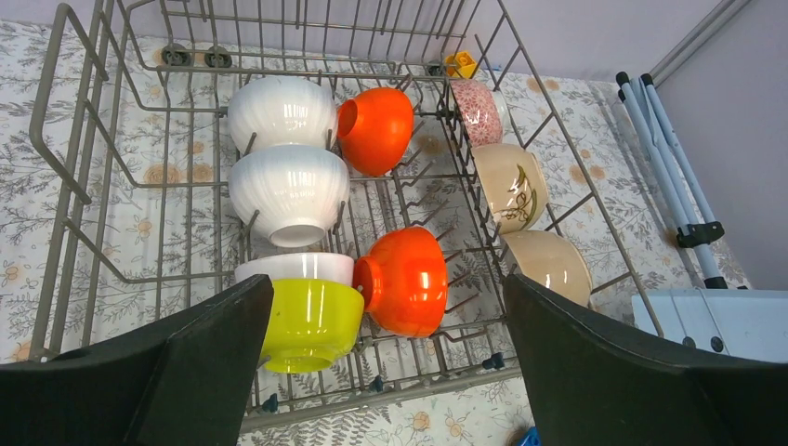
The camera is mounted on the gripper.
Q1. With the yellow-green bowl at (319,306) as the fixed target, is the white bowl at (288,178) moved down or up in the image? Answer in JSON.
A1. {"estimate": "down"}

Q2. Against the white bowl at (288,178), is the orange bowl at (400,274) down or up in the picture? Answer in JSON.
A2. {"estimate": "down"}

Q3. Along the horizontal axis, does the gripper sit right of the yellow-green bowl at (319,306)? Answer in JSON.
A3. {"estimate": true}

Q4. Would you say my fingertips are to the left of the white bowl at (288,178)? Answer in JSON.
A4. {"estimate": false}

